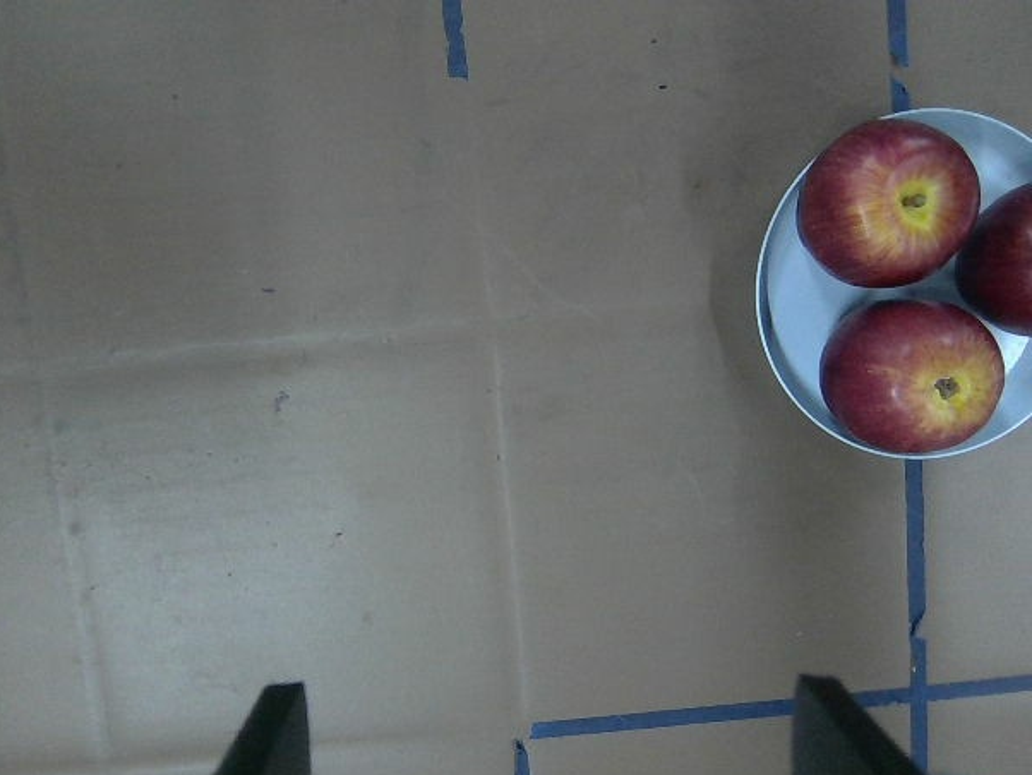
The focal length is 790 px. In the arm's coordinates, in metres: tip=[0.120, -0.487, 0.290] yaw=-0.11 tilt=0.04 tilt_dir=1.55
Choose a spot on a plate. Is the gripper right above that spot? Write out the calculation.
Plate: pixel (801, 300)
Spot straight below the gripper: (512, 485)
Error right in the picture ≈ 0.159 m
Error up in the picture ≈ 0.102 m
Picture right, in the arm's axes = (cos(yaw), sin(yaw)) = (cos(-0.11), sin(-0.11)) = (0.994, -0.110)
Picture up, in the arm's axes = (-sin(yaw), cos(yaw)) = (0.110, 0.994)
Move = error right × picture right + error up × picture up = 0.159 × (0.994, -0.110) + 0.102 × (0.110, 0.994) = (0.169, 0.084) m
Target = tip + move = (0.120, -0.487) + (0.169, 0.084) = (0.289, -0.403) m
Length of the move = √(0.169² + 0.084²) = 0.189 m
Lined up (within 0.02 m)? 0.189 ≥ 0.02, so no
